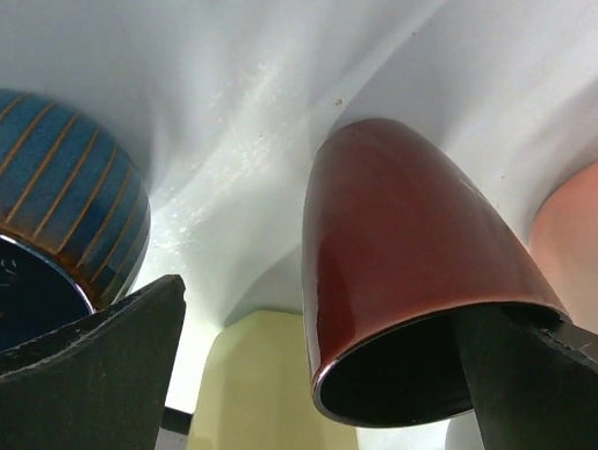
Query: Using depth, how far is the spot at x=186, y=262 from the spot at x=128, y=105 in inches? A rough figure will do.
Result: 3 inches
Query: At which pixel can you see a dark red mug, and how far away, in inches? Write "null" for anything that's not in the picture.
Result: x=406, y=238, 4 inches
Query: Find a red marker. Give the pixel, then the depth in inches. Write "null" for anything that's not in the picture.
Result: null
